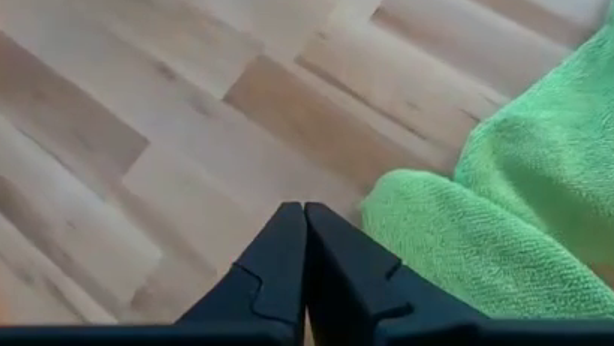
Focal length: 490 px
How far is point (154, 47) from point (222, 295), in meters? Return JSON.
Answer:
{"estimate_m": 0.268}
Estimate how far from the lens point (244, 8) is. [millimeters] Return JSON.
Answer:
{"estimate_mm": 303}
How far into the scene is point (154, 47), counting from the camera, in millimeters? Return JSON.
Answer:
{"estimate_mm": 300}
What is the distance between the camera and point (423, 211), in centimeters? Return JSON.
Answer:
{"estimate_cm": 23.1}
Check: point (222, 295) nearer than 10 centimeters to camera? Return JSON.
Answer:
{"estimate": true}
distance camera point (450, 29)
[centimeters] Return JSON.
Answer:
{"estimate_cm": 28.9}
